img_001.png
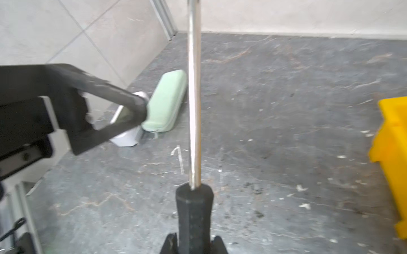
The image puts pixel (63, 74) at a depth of one hundred thirty-four millimetres.
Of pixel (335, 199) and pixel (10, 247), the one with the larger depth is pixel (10, 247).
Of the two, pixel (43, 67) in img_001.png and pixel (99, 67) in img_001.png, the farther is pixel (99, 67) in img_001.png.
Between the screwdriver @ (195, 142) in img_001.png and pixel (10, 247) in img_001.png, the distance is five hundred ninety-three millimetres.
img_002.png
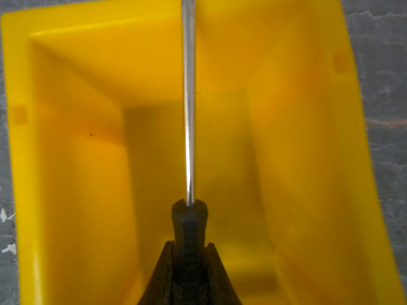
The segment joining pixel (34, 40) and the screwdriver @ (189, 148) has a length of sixty-five millimetres.
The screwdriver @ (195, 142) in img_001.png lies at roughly seventy-three millimetres from the camera.
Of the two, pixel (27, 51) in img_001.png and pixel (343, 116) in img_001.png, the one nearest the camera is pixel (343, 116) in img_001.png.
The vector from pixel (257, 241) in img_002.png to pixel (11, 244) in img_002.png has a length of one hundred ninety millimetres.
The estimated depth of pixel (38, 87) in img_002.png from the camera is fifty-seven millimetres.
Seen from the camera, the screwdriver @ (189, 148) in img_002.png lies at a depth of sixty-nine millimetres.
